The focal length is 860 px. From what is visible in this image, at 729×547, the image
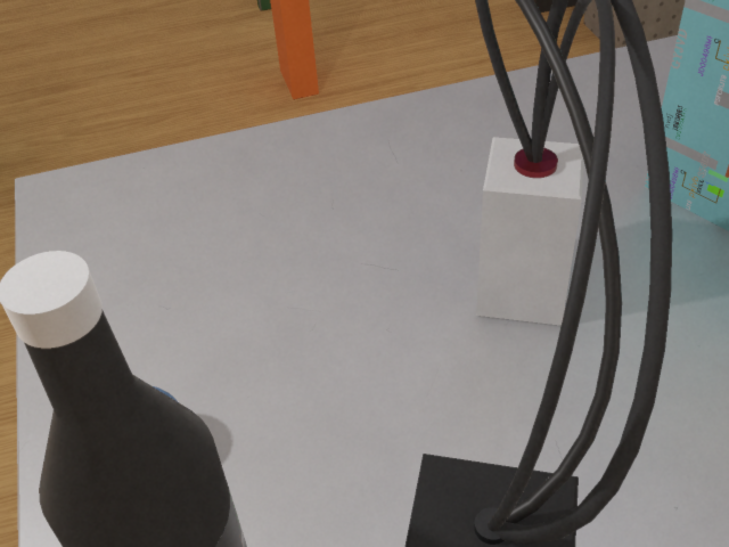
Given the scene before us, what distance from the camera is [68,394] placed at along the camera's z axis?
0.308 meters

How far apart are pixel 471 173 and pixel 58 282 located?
0.558 metres

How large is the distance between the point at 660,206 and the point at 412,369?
31.4cm

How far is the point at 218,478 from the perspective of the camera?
0.372 metres

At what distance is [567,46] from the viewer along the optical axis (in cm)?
50.6

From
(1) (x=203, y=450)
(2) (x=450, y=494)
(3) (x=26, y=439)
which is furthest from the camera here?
(3) (x=26, y=439)

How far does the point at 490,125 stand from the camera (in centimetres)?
85.1

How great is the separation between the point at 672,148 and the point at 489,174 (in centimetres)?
22.3

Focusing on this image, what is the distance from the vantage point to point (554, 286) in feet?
2.066

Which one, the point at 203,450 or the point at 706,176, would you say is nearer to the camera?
the point at 203,450

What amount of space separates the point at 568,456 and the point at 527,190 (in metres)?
0.220

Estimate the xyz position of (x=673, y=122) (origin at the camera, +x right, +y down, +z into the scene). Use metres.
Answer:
(0.256, -0.125, 0.709)

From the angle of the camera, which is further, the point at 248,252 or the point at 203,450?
the point at 248,252

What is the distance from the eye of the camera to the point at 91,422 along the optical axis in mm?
319

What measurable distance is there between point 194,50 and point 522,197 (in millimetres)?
2172

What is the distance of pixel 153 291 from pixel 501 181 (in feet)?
1.010

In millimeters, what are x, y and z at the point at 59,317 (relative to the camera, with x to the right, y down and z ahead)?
(-100, 14, 282)

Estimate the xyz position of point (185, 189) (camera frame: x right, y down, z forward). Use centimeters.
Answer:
(-16.9, -7.9, 80.6)

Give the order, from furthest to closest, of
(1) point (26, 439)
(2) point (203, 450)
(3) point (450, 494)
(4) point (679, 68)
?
(4) point (679, 68)
(1) point (26, 439)
(3) point (450, 494)
(2) point (203, 450)

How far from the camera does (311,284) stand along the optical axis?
707 millimetres

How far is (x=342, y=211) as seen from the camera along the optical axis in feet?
2.528

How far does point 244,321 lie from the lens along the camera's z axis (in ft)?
2.233

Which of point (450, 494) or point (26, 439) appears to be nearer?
point (450, 494)
